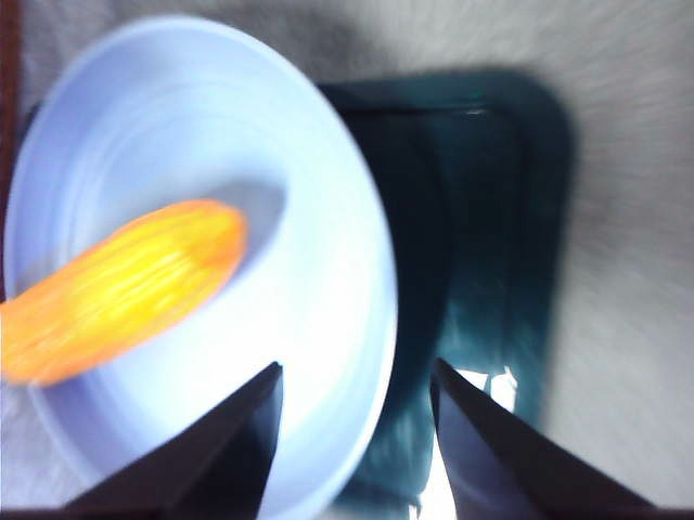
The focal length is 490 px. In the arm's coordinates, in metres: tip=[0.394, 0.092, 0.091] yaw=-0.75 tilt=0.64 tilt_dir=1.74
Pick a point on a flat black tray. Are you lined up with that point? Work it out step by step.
Flat black tray: pixel (477, 217)
Where the gripper would land if lowered vertically: (439, 343)
Error right in the image ≈ 0.014 m
Error up in the image ≈ 0.045 m
Image right, in the arm's axes = (cos(yaw), sin(yaw)) = (cos(-0.75), sin(-0.75)) = (0.732, -0.682)
Image up, in the arm's axes = (-sin(yaw), cos(yaw)) = (0.682, 0.732)
Move = error right × image right + error up × image up = 0.014 × (0.732, -0.682) + 0.045 × (0.682, 0.732) = (0.041, 0.023) m
Target = tip + move = (0.394, 0.092) + (0.041, 0.023) = (0.435, 0.115) m
Length of the move = √(0.041² + 0.023²) = 0.047 m
Lined up (within 0.02 m)? 0.047 ≥ 0.02, so no
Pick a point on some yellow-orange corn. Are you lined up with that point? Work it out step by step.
Yellow-orange corn: pixel (120, 286)
Where the gripper would land if lowered vertically: (439, 343)
Error right in the image ≈ -0.102 m
Error up in the image ≈ 0.018 m
Image right, in the arm's axes = (cos(yaw), sin(yaw)) = (cos(-0.75), sin(-0.75)) = (0.732, -0.682)
Image up, in the arm's axes = (-sin(yaw), cos(yaw)) = (0.682, 0.732)
Move = error right × image right + error up × image up = -0.102 × (0.732, -0.682) + 0.018 × (0.682, 0.732) = (-0.062, 0.083) m
Target = tip + move = (0.394, 0.092) + (-0.062, 0.083) = (0.332, 0.175) m
Length of the move = √((-0.062)² + 0.083²) = 0.104 m
Lined up (within 0.02 m)? 0.104 ≥ 0.02, so no
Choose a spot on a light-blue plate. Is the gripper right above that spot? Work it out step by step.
Light-blue plate: pixel (316, 217)
Where the gripper would land if lowered vertically: (439, 343)
Error right in the image ≈ -0.045 m
Error up in the image ≈ 0.045 m
Image right, in the arm's axes = (cos(yaw), sin(yaw)) = (cos(-0.75), sin(-0.75)) = (0.732, -0.682)
Image up, in the arm's axes = (-sin(yaw), cos(yaw)) = (0.682, 0.732)
Move = error right × image right + error up × image up = -0.045 × (0.732, -0.682) + 0.045 × (0.682, 0.732) = (-0.002, 0.064) m
Target = tip + move = (0.394, 0.092) + (-0.002, 0.064) = (0.392, 0.156) m
Length of the move = √((-0.002)² + 0.064²) = 0.064 m
Lined up (within 0.02 m)? 0.064 ≥ 0.02, so no
